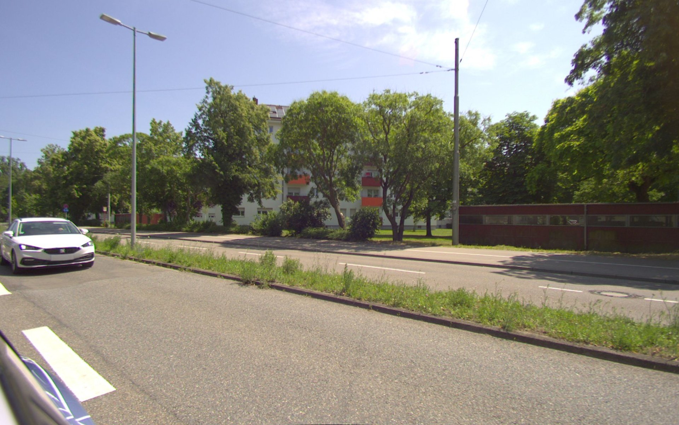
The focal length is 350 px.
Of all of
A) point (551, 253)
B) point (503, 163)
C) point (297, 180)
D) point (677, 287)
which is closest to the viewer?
point (677, 287)

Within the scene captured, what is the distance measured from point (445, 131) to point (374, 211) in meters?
6.06

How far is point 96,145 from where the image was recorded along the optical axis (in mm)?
61186

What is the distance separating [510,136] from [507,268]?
24.7 meters

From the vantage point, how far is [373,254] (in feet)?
41.5

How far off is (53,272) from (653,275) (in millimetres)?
14233

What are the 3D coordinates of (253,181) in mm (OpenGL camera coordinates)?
(-7393, 2656, -32281)

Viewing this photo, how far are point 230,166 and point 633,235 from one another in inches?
1034

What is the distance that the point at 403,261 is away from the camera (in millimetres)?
10518

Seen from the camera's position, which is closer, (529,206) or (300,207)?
(529,206)

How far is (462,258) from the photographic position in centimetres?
1155

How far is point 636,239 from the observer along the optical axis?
15.4 m

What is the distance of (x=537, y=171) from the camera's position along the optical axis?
25239 mm

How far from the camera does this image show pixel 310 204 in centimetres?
2724

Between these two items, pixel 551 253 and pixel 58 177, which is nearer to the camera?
pixel 551 253

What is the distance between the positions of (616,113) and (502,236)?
7469 mm

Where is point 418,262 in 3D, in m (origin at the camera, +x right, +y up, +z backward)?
(2.48, -1.46, -10.38)

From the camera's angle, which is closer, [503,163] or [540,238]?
[540,238]

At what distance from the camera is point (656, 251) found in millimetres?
12252

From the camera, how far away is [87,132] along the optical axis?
202 feet

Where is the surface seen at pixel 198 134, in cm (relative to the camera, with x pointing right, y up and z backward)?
(-1175, 648, -3054)

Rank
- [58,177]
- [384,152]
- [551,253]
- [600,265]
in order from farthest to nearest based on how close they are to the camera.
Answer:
1. [58,177]
2. [384,152]
3. [551,253]
4. [600,265]

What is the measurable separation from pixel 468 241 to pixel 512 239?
10.8 ft
